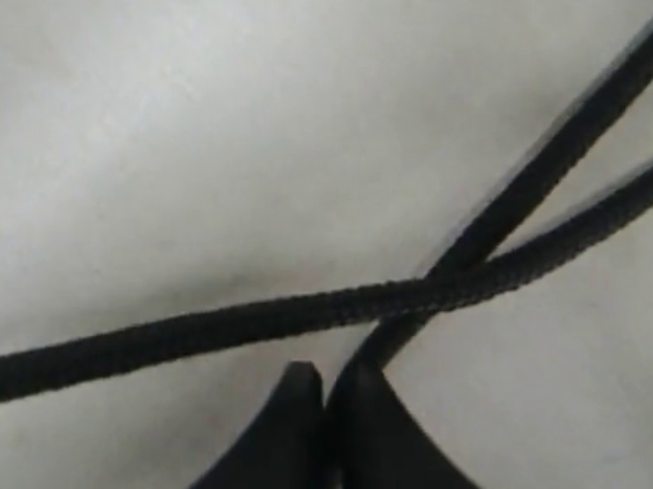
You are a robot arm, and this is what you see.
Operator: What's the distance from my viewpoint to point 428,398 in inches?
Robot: 5.5 inches
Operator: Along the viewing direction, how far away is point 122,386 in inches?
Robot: 5.2 inches
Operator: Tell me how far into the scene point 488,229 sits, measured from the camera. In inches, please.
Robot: 5.4 inches
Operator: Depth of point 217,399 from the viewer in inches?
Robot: 5.3 inches
